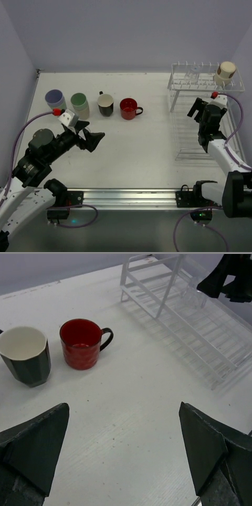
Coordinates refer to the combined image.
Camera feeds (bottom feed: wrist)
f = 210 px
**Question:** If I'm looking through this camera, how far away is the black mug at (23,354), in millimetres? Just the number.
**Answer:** 369

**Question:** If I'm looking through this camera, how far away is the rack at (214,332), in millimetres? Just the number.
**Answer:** 662

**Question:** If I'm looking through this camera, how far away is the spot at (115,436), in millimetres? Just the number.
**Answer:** 421

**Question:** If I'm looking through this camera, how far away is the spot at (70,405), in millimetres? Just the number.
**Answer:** 441

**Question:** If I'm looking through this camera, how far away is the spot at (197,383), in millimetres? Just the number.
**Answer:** 536

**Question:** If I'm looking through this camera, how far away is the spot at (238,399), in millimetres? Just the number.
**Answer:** 532

